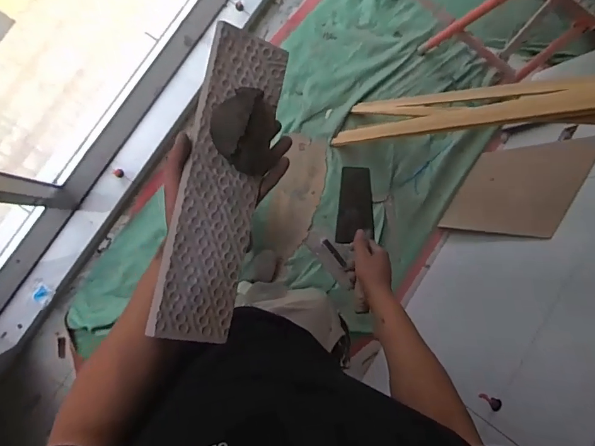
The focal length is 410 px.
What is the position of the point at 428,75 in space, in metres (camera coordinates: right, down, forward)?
(0.594, -0.668, 1.843)

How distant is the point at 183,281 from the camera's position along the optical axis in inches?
19.30

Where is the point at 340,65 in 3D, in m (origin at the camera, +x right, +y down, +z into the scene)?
(0.182, -0.675, 1.742)

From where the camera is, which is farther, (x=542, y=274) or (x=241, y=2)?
(x=241, y=2)

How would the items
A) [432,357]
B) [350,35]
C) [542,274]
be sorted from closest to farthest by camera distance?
[432,357], [542,274], [350,35]

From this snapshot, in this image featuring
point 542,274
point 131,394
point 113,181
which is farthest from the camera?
point 113,181

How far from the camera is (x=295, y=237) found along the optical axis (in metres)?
1.755

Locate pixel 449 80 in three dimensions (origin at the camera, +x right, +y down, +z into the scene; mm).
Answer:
(703, -656, 1883)

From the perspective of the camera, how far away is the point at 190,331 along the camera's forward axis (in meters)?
0.494

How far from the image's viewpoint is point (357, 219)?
35.95 inches

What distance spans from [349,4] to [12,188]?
147.3cm

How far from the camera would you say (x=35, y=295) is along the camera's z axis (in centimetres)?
148.3

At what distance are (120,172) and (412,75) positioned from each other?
4.307 feet

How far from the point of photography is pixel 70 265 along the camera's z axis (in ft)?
5.024

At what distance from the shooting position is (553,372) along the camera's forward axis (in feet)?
4.162

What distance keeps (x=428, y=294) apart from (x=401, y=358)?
113.1 centimetres

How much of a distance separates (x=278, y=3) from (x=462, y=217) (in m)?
1.198

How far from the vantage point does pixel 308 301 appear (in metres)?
0.823

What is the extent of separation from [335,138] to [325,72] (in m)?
0.283

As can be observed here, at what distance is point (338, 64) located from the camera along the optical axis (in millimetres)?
1743

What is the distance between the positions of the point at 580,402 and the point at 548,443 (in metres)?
0.178

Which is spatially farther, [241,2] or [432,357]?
[241,2]
